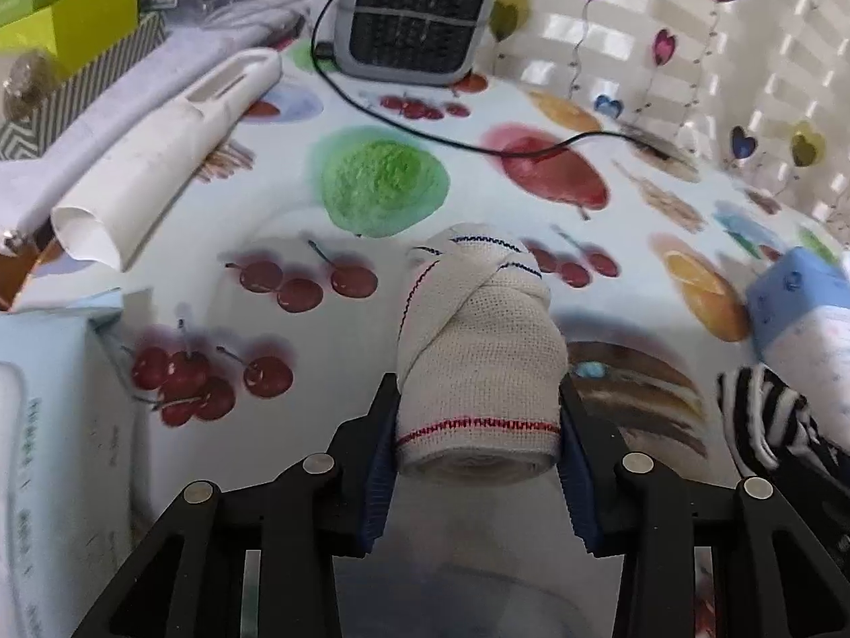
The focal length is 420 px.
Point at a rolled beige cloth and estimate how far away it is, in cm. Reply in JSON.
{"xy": [479, 359], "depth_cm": 9.7}
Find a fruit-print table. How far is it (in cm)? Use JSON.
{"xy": [381, 177], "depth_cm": 22.8}
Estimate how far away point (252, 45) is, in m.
0.349
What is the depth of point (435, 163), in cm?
25.0
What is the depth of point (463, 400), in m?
0.090
